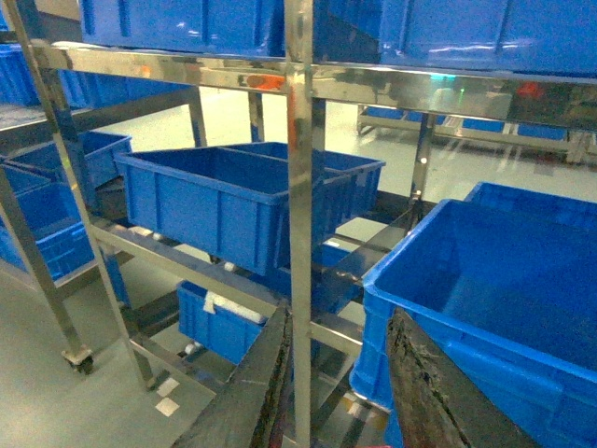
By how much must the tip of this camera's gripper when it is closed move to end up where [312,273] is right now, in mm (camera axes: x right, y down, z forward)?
(5, 40, 490)

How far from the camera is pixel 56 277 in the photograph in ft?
3.982

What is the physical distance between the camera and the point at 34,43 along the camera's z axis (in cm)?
75.2

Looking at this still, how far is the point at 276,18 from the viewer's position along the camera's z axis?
1.733ft

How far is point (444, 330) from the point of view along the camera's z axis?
14.82 inches

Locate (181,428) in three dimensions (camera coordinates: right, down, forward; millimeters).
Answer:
(-387, 624, 1186)

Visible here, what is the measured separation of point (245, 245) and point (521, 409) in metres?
0.525

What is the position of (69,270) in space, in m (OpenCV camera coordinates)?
(-0.780, 0.124, 1.246)

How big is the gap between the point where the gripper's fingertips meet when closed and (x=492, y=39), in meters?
0.399

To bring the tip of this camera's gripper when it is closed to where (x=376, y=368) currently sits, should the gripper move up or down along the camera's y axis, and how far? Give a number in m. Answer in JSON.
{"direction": "down", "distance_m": 0.140}

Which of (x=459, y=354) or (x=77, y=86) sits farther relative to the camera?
(x=77, y=86)

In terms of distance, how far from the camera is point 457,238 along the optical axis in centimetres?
76.0

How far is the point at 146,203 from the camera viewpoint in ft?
2.873

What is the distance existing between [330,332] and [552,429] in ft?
1.082

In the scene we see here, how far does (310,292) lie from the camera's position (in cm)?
60.2

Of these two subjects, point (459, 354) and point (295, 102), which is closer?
point (459, 354)

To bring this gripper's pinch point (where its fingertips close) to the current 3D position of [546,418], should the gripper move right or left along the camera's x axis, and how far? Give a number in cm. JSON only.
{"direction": "right", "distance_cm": 22.0}

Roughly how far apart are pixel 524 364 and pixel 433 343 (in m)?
0.329

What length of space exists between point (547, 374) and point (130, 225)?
3.297 ft

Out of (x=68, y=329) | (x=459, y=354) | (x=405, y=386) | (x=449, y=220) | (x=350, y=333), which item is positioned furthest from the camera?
(x=68, y=329)

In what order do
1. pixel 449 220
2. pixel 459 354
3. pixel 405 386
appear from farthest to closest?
pixel 449 220 → pixel 459 354 → pixel 405 386

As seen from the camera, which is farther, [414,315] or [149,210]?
[149,210]

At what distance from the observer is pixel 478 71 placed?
1.285 ft

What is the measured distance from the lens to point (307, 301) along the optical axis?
0.614 meters

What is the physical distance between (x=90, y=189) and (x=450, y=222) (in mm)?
843

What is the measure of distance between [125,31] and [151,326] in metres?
0.889

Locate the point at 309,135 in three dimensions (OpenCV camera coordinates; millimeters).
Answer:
(8, -126, 483)
